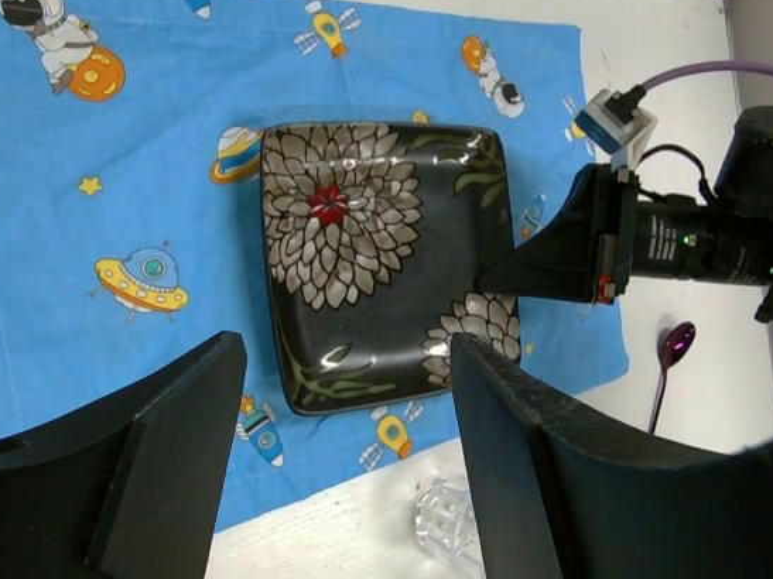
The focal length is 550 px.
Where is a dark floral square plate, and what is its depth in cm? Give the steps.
Location: (387, 213)
Edge pixels: (380, 124), (400, 399)
Apparent size = sqrt((400 - 380)**2 + (399 - 124)**2) = 276 px
True size ~ 20.0 cm
Distance from the camera = focal length * true size / apparent size = 550 * 20.0 / 276 = 39.9 cm
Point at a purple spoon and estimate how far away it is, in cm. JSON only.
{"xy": [680, 338], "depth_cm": 59.4}
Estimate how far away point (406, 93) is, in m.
0.448
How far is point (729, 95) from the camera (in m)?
0.711
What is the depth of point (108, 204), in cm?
33.2
